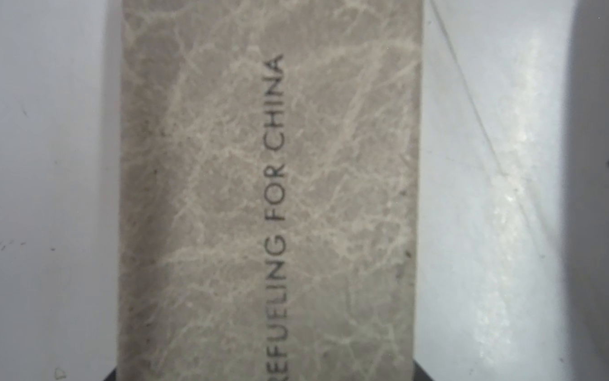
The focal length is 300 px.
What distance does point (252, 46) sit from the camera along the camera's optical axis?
2.35 inches

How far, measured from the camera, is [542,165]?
0.099 metres

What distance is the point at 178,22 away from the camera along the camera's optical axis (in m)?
0.058

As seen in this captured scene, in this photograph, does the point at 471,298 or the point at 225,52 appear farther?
the point at 471,298

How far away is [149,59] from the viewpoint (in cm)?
5.8

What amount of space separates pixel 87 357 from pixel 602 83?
18.4 cm

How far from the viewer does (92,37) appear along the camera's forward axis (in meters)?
0.097

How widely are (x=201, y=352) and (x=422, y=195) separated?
0.075 meters

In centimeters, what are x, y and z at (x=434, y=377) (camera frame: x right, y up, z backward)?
(4.0, -5.4, -10.1)

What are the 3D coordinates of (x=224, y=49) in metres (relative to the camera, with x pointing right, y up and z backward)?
(-0.016, 0.027, -0.059)

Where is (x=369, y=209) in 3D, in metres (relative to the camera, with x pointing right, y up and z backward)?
(0.013, -0.003, -0.064)

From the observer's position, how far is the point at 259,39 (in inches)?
2.36

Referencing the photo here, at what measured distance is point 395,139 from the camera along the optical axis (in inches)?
2.53

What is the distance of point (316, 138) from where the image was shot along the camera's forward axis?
62mm

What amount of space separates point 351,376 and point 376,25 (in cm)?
6.7

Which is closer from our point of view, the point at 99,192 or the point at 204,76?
the point at 204,76

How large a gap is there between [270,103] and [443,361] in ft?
0.302

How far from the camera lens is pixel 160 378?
6.0 cm

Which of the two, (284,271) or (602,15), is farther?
(602,15)

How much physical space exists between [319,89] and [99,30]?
3.48 inches

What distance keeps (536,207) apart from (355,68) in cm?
7.4
